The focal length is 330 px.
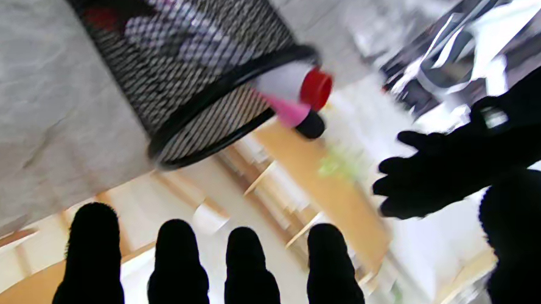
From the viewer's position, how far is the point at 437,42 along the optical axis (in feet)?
5.331

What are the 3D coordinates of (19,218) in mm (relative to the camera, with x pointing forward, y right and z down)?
(383, -291, 77)

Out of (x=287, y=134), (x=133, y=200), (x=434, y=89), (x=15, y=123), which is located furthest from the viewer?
(x=434, y=89)

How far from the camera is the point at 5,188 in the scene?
0.975 feet

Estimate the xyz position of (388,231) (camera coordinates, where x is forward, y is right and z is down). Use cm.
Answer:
(69.7, 24.5, 16.6)

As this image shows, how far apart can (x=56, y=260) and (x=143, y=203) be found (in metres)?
0.127

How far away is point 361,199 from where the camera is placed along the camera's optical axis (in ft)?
2.282

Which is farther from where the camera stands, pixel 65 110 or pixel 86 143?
pixel 86 143

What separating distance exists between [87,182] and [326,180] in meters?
0.432

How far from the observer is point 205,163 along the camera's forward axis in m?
0.582

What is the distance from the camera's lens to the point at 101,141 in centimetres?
32.6

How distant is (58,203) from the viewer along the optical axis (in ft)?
1.349

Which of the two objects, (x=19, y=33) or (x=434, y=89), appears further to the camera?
(x=434, y=89)

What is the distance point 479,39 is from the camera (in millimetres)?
1577

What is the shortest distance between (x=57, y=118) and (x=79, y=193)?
0.214 m

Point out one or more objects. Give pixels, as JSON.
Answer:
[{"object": "red-capped pen", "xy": [313, 87]}]

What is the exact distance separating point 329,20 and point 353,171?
418mm

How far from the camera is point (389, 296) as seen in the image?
57.9cm
